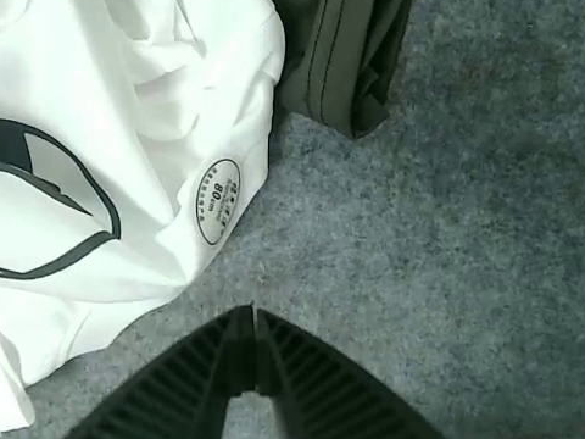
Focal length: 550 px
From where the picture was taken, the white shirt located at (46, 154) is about 212 mm away.
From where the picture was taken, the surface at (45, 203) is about 184 mm away.
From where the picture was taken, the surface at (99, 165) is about 205 mm away.
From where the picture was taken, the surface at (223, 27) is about 212 mm away.
